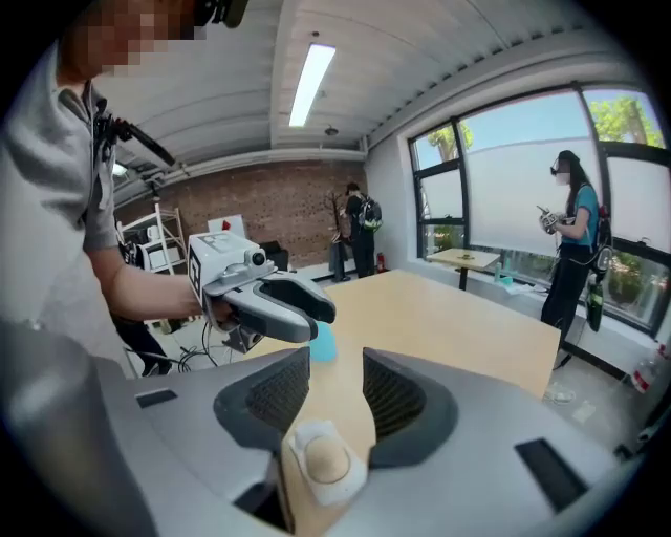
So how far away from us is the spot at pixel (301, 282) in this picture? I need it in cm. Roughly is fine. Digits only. 21
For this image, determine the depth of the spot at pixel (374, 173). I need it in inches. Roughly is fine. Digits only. 113
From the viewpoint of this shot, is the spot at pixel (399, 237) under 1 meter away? No
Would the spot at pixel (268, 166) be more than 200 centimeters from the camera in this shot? Yes
